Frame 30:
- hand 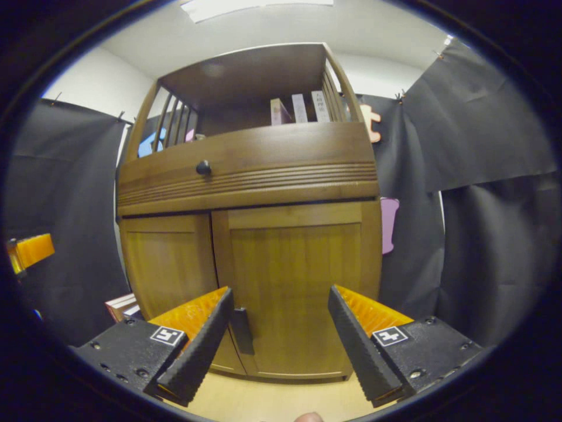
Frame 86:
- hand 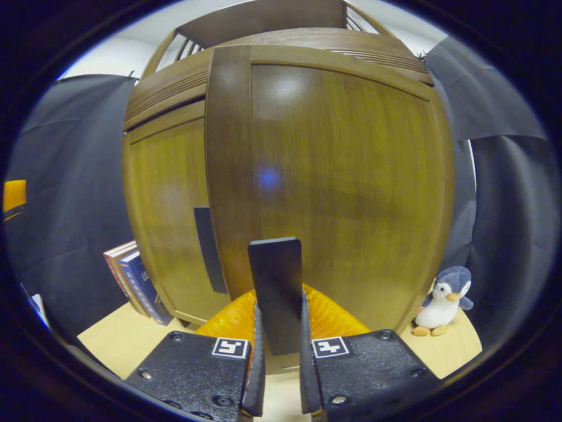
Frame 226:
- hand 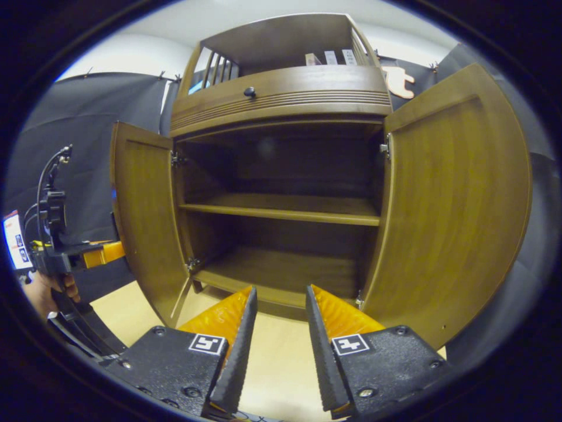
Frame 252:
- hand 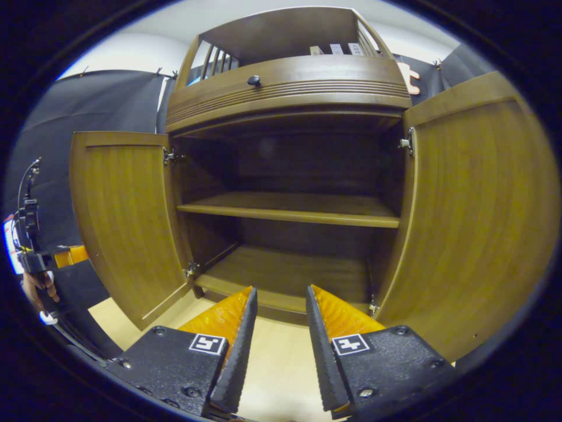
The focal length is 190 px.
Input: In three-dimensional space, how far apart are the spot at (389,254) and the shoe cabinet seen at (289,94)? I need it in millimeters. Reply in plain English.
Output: roughly 414 millimetres
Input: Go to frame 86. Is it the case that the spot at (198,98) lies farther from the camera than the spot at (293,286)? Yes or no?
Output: Yes.
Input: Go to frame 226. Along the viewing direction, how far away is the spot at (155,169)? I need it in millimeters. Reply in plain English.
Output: Maybe 368 millimetres.
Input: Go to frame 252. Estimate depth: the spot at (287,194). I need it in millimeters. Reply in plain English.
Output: Roughly 554 millimetres.
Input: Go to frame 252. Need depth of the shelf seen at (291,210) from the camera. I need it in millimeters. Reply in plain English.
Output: Its depth is about 387 millimetres.
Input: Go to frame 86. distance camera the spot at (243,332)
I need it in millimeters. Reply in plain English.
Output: It's about 76 millimetres away.
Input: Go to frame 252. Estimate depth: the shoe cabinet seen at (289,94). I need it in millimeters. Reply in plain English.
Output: I'd say 275 millimetres.
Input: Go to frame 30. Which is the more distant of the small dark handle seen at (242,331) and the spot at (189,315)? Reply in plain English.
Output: The small dark handle seen at (242,331) is further.
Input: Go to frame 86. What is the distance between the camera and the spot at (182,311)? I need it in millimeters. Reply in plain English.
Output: I'd estimate 355 millimetres.
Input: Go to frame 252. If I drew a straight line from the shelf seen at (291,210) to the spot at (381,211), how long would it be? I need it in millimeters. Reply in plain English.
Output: Best guess: 191 millimetres.
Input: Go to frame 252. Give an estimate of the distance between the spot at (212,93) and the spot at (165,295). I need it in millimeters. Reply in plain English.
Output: They're about 614 millimetres apart.
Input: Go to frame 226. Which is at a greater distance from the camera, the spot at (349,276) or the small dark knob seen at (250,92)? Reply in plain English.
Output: The spot at (349,276) is deeper.
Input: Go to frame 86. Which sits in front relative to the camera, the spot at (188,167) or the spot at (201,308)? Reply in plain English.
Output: The spot at (188,167) is in front.
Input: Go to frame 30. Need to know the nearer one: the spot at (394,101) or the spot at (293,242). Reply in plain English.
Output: The spot at (293,242).
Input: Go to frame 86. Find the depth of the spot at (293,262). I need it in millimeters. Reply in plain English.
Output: Close to 105 millimetres.
